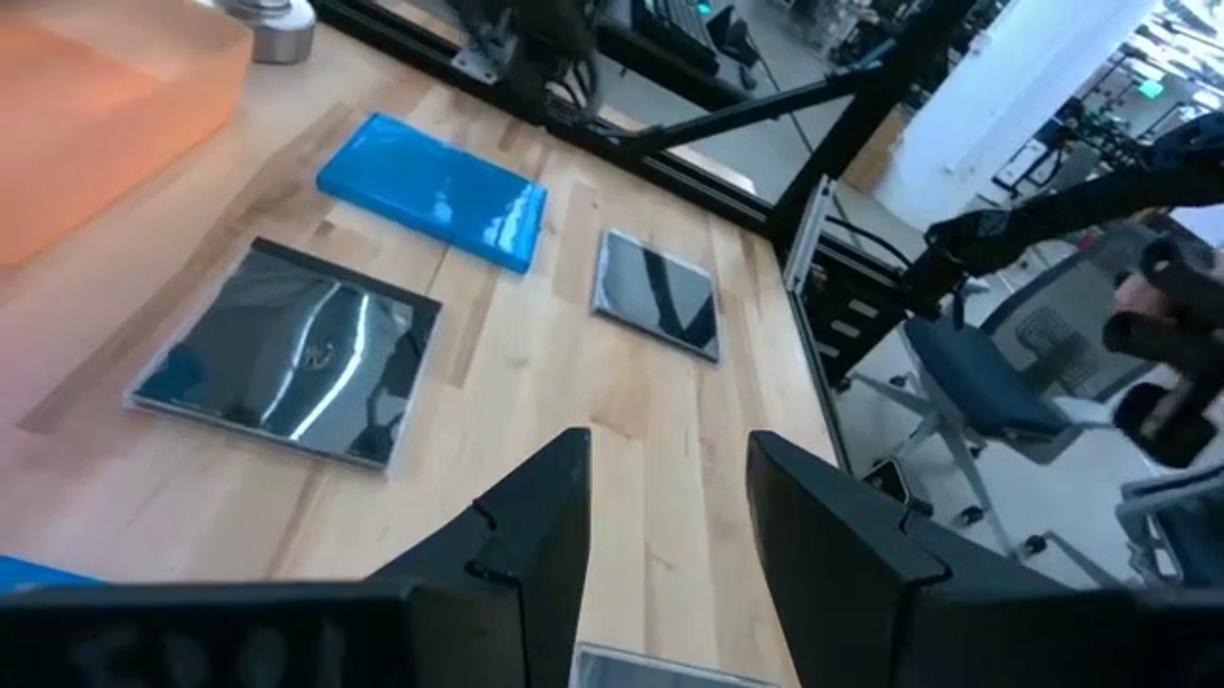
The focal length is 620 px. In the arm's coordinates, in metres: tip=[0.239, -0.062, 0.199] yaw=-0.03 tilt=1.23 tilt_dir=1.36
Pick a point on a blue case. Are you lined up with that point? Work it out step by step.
Blue case: at (396, 172)
Going straight down, the gripper lands: below the picture
Error right in the picture ≈ -0.100 m
Error up in the picture ≈ 0.346 m
Picture right, in the arm's axes = (cos(yaw), sin(yaw)) = (cos(-0.03), sin(-0.03)) = (1.000, -0.030)
Picture up, in the arm's axes = (-sin(yaw), cos(yaw)) = (0.030, 1.000)
Move = error right * picture right + error up * picture up = -0.100 * (1.000, -0.030) + 0.346 * (0.030, 1.000) = (-0.090, 0.349) m
Target = tip + move = (0.239, -0.062) + (-0.090, 0.349) = (0.149, 0.287) m
Distance to move = sqrt((-0.090)^2 + 0.349^2) = 0.360 m
Lined up (within 0.02 m)? 0.360 >= 0.02, so no
